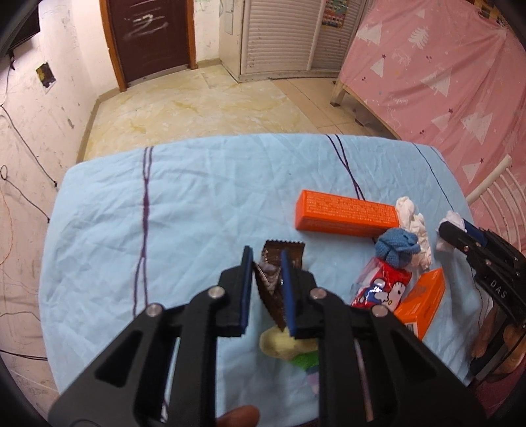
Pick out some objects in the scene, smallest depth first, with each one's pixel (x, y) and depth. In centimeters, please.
- orange box: [418, 311]; 8.8 cm
- red Hello Kitty packet: [379, 282]; 12.1 cm
- blue crumpled cloth: [396, 246]; 12.4 cm
- white crumpled tissue: [408, 221]; 14.4 cm
- orange box: [315, 211]; 14.5 cm

